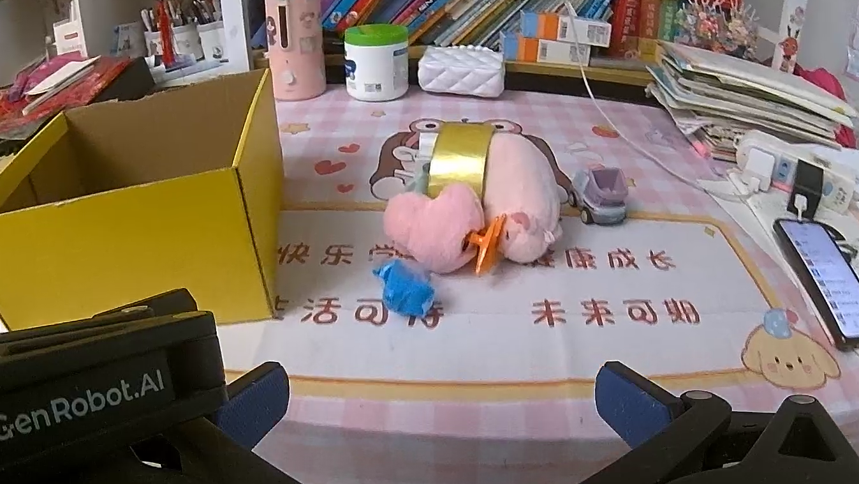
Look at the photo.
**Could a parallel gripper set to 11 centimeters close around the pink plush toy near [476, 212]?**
Yep

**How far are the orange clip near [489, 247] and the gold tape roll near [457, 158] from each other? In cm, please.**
About 7.9 centimeters, straight-line.

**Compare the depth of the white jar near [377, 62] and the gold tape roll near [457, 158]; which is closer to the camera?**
Looks like the gold tape roll.

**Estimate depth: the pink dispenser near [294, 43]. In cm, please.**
Roughly 62.7 centimeters.

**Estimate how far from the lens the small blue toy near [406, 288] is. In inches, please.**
Roughly 12.6 inches from the viewpoint.

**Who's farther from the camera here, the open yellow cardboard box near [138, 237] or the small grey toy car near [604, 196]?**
The small grey toy car, by depth.

